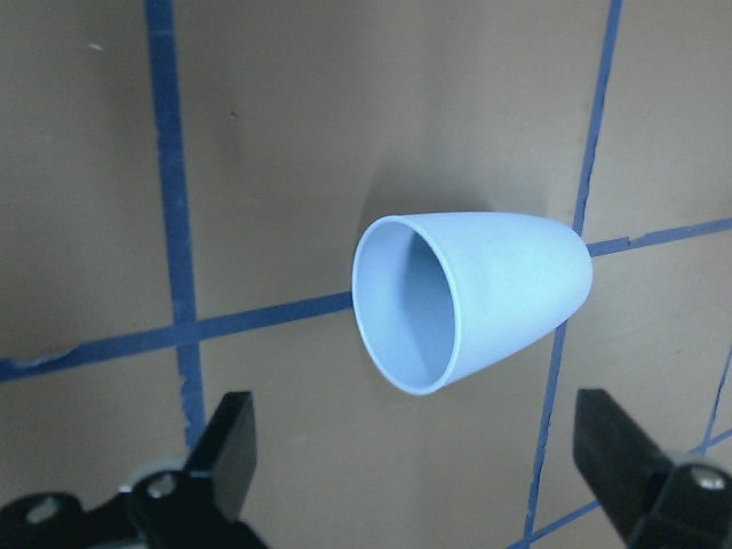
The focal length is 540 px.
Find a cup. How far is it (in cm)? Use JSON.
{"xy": [461, 288], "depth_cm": 20.8}
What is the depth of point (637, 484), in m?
0.109
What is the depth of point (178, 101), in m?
0.208
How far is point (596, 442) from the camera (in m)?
0.130
